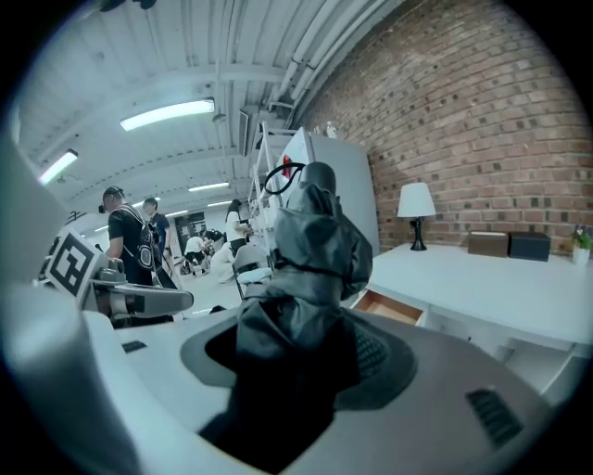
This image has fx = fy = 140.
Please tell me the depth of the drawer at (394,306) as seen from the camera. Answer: Close to 20.9 inches.
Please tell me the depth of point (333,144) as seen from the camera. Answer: Close to 30.3 inches.
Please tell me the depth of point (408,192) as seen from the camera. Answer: Close to 23.9 inches.
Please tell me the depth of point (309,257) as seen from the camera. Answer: Close to 3.3 inches.
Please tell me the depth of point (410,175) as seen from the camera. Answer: Close to 28.1 inches.
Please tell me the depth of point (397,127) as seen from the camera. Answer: Close to 26.6 inches.
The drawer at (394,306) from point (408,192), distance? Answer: Roughly 22.9 inches.
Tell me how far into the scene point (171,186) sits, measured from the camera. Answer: It's 125.7 inches away.
